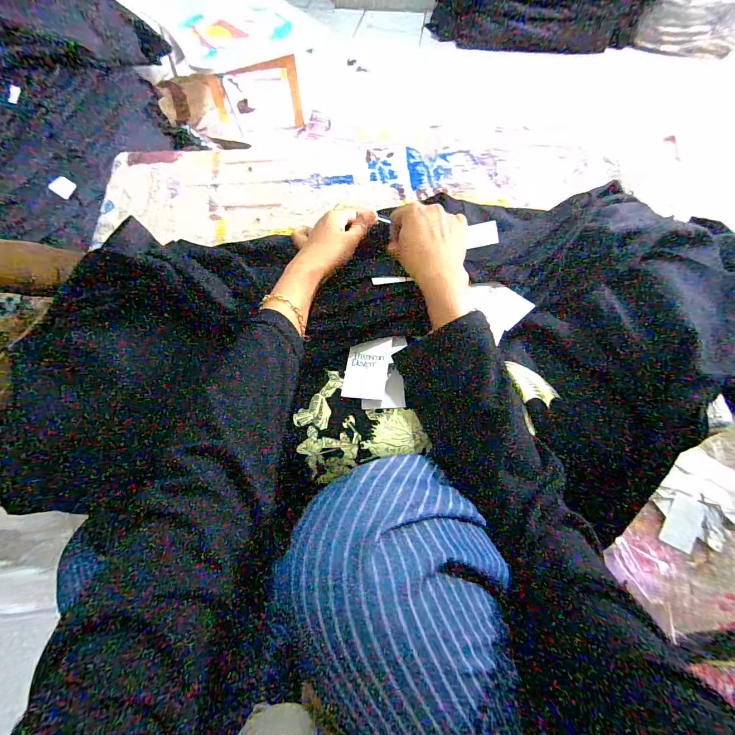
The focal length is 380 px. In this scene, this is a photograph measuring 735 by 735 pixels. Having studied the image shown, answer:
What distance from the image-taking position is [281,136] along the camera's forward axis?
1.210m

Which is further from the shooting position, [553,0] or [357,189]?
[553,0]

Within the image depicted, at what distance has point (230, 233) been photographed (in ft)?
1.614

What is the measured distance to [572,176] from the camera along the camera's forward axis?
1.663 ft

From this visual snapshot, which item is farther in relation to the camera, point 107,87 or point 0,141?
point 107,87

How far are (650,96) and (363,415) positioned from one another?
1605 millimetres

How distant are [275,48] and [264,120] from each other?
25.4cm

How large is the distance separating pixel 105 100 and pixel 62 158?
0.532 ft

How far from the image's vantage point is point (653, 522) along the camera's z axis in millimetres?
610

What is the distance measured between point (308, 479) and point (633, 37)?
206.0 cm

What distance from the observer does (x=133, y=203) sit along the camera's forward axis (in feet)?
1.674

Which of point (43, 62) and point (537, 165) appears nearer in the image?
point (537, 165)

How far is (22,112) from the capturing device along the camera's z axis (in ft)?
2.178

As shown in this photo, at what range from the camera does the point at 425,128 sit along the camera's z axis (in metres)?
1.213

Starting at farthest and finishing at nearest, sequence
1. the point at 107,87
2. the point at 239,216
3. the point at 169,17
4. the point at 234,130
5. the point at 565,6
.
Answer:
the point at 565,6 → the point at 169,17 → the point at 234,130 → the point at 107,87 → the point at 239,216

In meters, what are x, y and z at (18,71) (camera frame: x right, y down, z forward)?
(-0.598, -0.508, 0.647)

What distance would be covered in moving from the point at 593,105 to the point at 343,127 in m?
0.868

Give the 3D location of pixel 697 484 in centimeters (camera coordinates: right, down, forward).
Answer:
(53.7, 19.0, 61.5)

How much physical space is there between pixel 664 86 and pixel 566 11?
1.714 feet

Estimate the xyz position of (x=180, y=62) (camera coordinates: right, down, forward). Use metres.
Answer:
(-0.657, -1.070, 1.326)

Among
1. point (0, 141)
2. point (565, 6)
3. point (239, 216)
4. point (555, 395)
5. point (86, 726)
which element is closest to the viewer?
point (86, 726)

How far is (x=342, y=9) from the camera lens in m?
1.798

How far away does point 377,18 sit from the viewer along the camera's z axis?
69.56 inches
